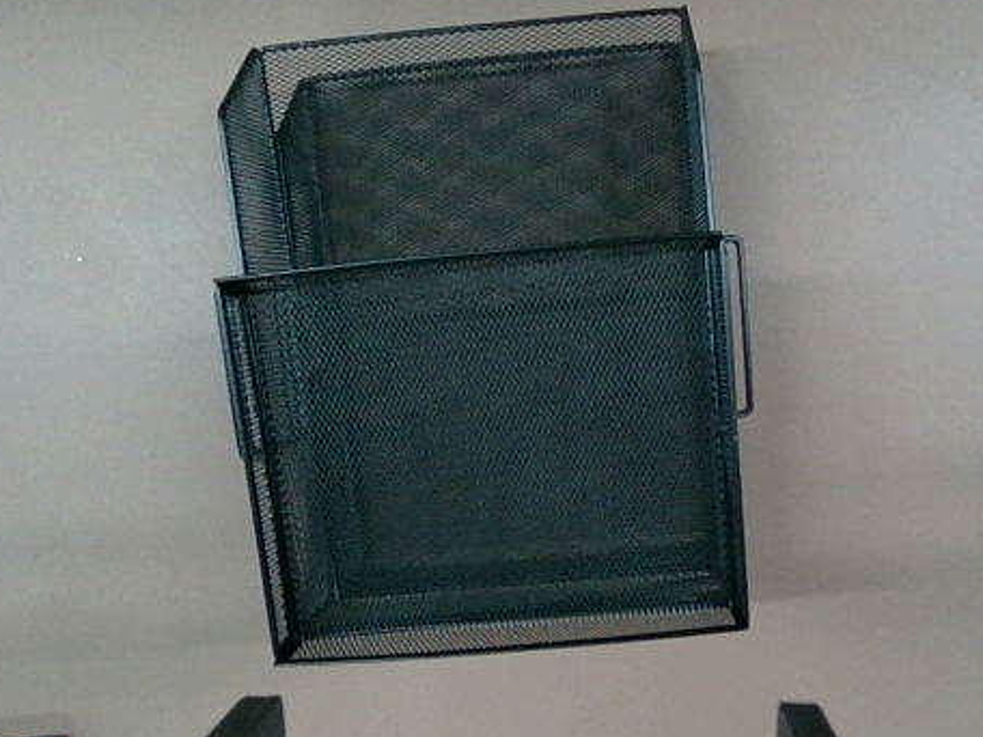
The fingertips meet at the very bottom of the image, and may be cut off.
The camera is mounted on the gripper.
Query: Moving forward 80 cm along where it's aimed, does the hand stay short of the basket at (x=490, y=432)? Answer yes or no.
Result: no
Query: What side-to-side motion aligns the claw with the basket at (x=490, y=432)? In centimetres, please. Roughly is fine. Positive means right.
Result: -5
